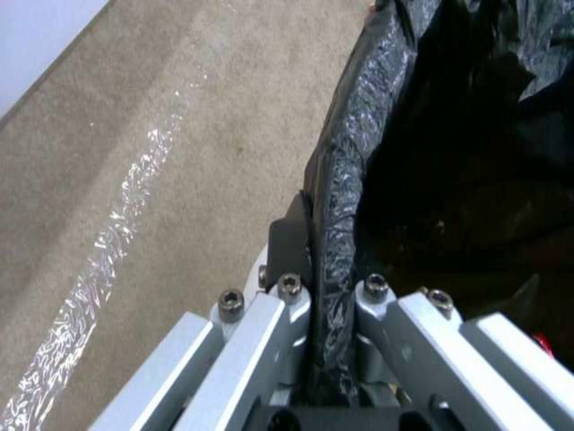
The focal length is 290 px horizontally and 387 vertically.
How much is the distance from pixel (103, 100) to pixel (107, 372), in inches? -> about 14.3 in
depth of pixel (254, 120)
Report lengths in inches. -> about 26.2 in
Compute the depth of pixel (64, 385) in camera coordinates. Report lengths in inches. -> about 15.2 in
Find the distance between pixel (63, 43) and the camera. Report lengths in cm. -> about 52.3 cm
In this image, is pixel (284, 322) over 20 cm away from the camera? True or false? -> false
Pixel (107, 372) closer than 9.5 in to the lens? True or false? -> false
